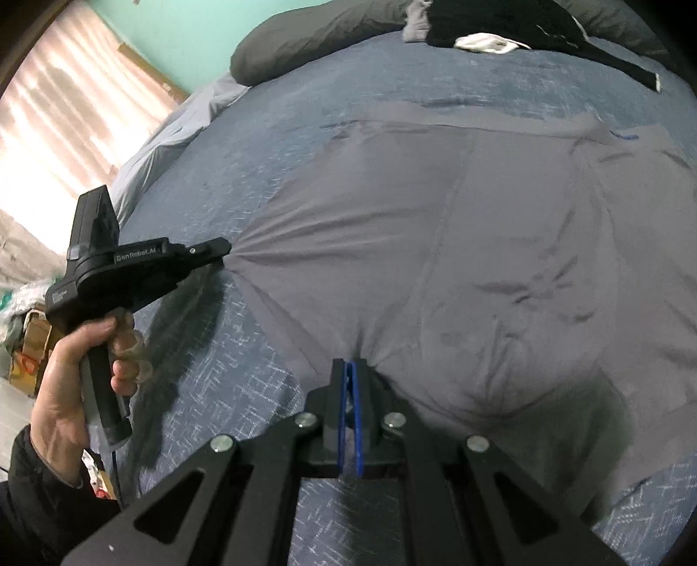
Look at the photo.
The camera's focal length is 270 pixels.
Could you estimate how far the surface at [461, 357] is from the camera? From the viewpoint of this photo, the surface at [461, 357] is 11.0 centimetres away.
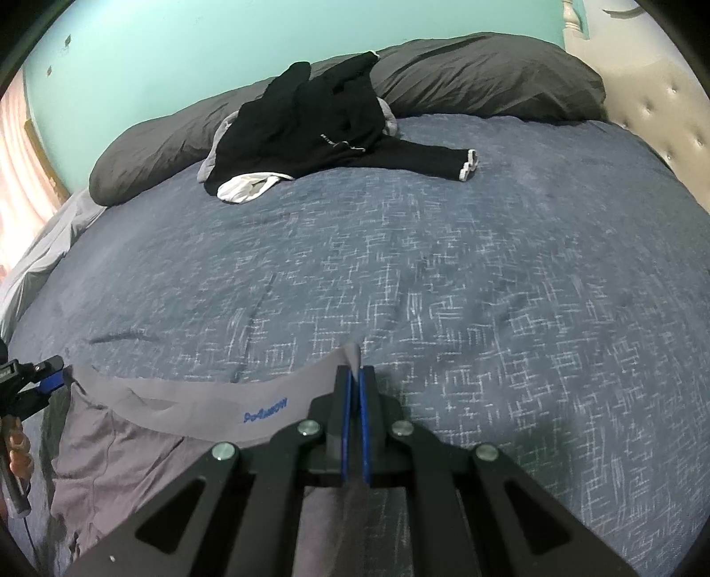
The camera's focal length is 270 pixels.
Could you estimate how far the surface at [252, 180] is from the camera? From the viewpoint of this photo, the surface at [252, 180] is 37.7 centimetres away.
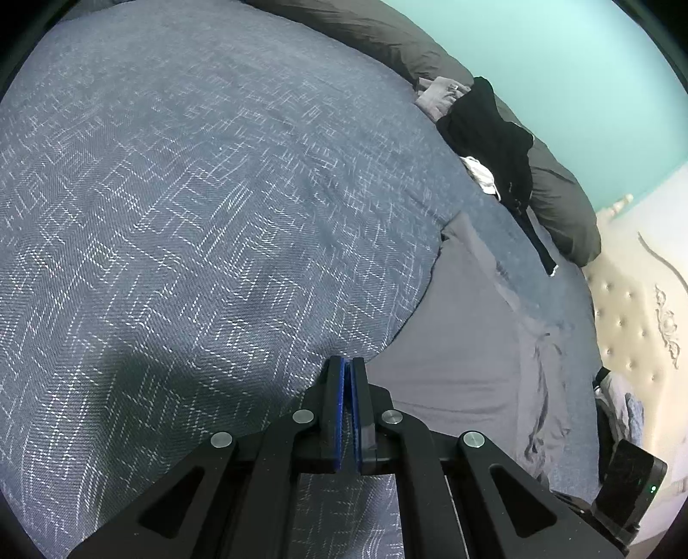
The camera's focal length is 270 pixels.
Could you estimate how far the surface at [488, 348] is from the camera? From the viewpoint of this photo, the surface at [488, 348] is 22.0 centimetres away.
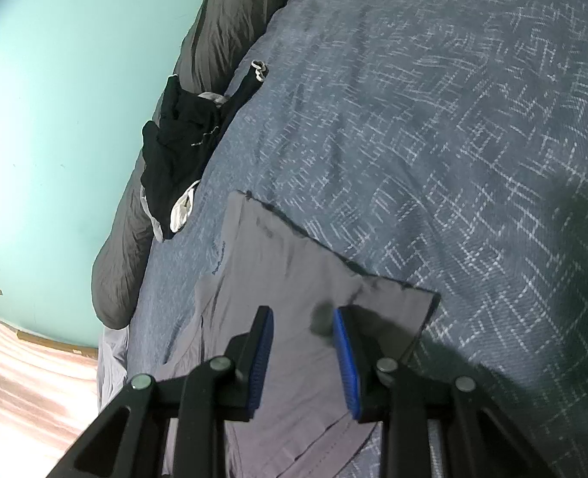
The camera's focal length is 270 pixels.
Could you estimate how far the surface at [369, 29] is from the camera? From the viewpoint of this photo, the surface at [369, 29] is 17.3 centimetres away.
